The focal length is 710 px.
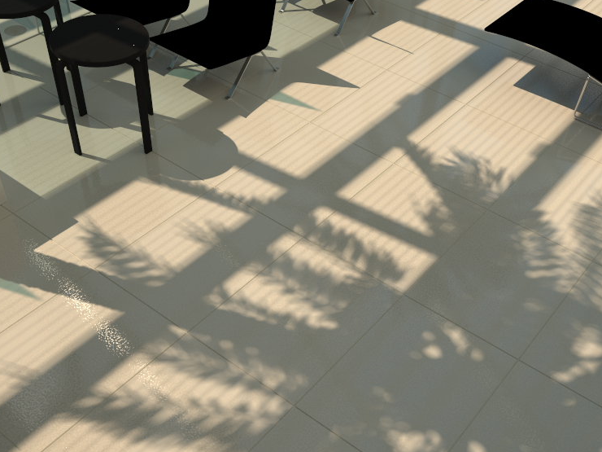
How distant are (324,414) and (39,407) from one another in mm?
1548

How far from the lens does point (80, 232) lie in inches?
190

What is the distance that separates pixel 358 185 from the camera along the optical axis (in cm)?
537

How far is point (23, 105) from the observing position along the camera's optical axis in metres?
5.92

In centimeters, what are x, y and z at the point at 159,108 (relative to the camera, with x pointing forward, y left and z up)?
(599, 116, 94)

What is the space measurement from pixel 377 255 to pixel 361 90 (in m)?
2.07

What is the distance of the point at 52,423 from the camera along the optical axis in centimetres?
368

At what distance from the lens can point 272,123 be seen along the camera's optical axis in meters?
5.92

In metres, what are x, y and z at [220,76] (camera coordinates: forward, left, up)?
(6.41, 0.69, 1.27)

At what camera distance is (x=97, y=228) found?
4.86m

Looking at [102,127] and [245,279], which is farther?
[102,127]

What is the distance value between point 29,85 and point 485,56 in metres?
4.09

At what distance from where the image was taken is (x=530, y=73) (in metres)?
6.76

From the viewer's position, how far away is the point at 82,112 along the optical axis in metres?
5.83

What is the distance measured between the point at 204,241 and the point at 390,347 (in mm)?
1475

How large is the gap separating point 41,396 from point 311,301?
1.69 m

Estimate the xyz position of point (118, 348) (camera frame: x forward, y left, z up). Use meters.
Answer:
(4.09, 1.07, -0.71)

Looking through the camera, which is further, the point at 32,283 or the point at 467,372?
the point at 32,283

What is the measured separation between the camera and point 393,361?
412 centimetres

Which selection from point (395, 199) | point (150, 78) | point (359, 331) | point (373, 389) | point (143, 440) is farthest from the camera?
point (150, 78)

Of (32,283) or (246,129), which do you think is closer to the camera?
(32,283)

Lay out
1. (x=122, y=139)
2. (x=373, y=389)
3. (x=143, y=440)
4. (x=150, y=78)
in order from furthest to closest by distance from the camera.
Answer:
1. (x=150, y=78)
2. (x=122, y=139)
3. (x=373, y=389)
4. (x=143, y=440)

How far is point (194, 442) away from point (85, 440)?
574mm
